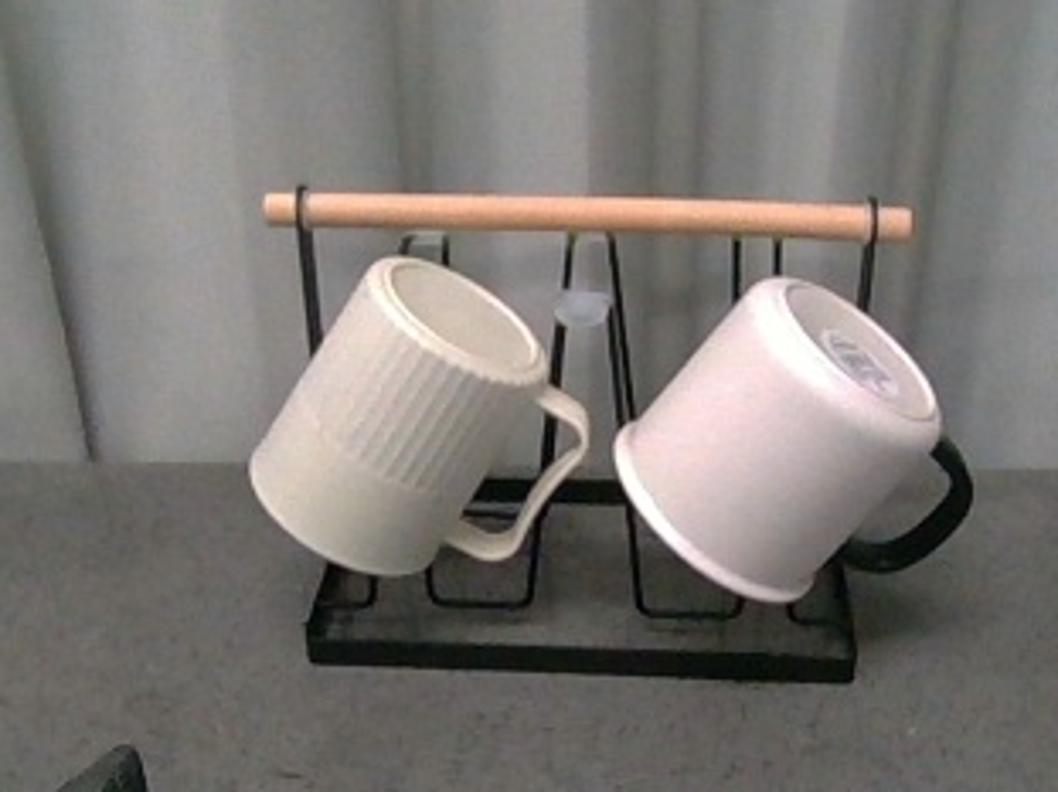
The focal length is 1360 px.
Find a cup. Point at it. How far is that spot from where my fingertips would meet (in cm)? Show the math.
Where the fingertips would meet: pixel (677, 782), depth ≈ 10.0 cm
Cup: pixel (382, 443), depth ≈ 48.4 cm
Ahead = object depth − fingertip depth = 48.4 − 10.0 = 38.4 cm
Right of the fingertips ≈ -7.5 cm
Down from the fingertips ≈ -3.5 cm
Total distance = √(ahead² + right² + down²) = √(38.4² + (-7.5)² + (-3.5)²) = 39.3 cm
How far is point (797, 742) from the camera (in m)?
0.519
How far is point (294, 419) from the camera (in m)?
0.504
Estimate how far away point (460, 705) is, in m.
0.539
